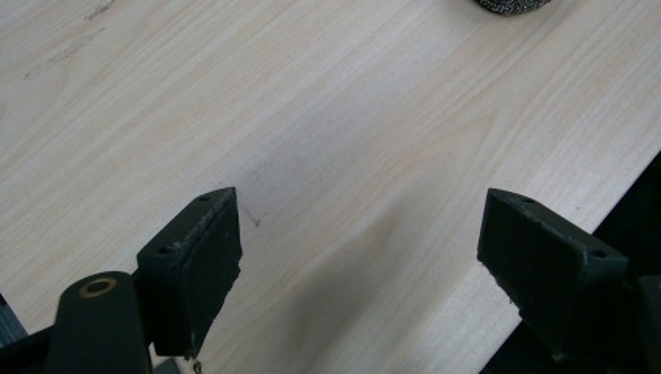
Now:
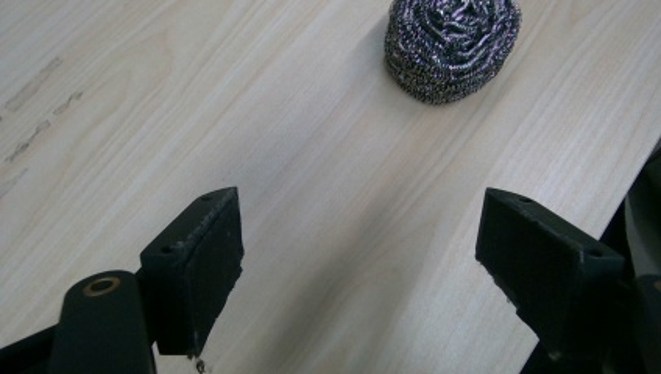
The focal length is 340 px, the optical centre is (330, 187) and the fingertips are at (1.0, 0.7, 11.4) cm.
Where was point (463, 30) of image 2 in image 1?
out of view
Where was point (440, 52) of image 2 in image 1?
out of view
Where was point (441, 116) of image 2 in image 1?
[505, 27]
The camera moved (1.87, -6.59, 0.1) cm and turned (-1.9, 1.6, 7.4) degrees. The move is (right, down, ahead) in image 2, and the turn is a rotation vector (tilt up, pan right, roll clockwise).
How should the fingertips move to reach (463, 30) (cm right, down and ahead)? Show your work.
Same point in image 1: out of view, so can't triangulate
Depth ≈ 14.3 cm
Right of the camera = (x − centre x) × depth / focal length = (463 − 330) × 14.3 / 340 = 5.6 cm
Down from the camera = (y − centre y) × depth / focal length = (30 − 187) × 14.3 / 340 = -6.6 cm
Offset = (right, down, depth) − fingertips = (5.6, -6.6, 14.3) − (1.0, 0.7, 11.4) = (4.6, -7.3, 2.9) cm
Between the fingers? no
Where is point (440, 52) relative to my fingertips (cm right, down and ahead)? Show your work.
Same point in image 1: out of view, so can't triangulate
Depth ≈ 14.6 cm
Right of the camera = (x − centre x) × depth / focal length = (440 − 330) × 14.6 / 340 = 4.7 cm
Down from the camera = (y − centre y) × depth / focal length = (52 − 187) × 14.6 / 340 = -5.8 cm
Offset = (right, down, depth) − fingertips = (4.7, -5.8, 14.6) − (1.0, 0.7, 11.4) = (3.7, -6.5, 3.2) cm
Between the fingers? no
